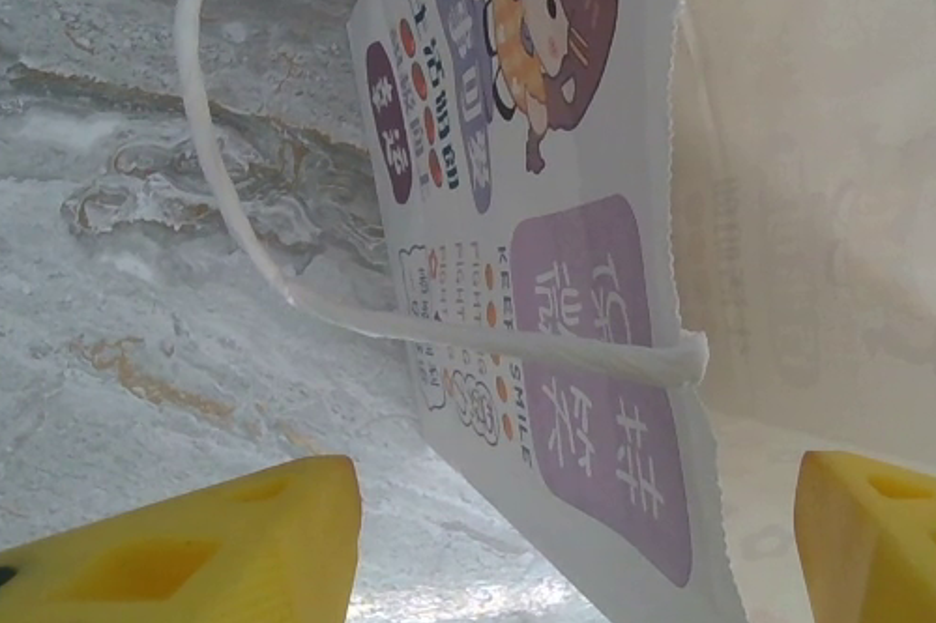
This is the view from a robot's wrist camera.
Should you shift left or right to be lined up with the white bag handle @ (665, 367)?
Right.
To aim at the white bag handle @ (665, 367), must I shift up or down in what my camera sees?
Up.
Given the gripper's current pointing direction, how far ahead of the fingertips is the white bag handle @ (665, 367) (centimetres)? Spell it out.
One centimetre.
